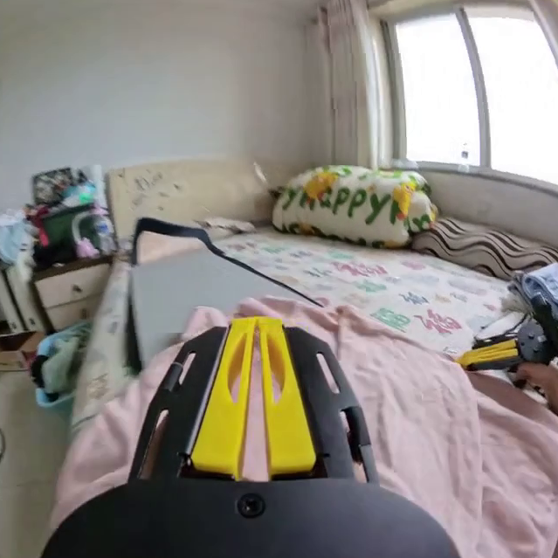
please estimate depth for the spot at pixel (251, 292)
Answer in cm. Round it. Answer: 74 cm
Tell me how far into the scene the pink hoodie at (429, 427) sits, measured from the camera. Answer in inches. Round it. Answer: 10 in
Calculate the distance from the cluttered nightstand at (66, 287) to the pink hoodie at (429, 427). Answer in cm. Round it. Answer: 178 cm
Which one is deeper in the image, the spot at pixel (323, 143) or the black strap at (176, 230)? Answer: the spot at pixel (323, 143)
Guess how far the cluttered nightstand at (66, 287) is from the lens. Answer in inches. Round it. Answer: 46 in
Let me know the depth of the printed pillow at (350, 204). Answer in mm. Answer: 1443 mm
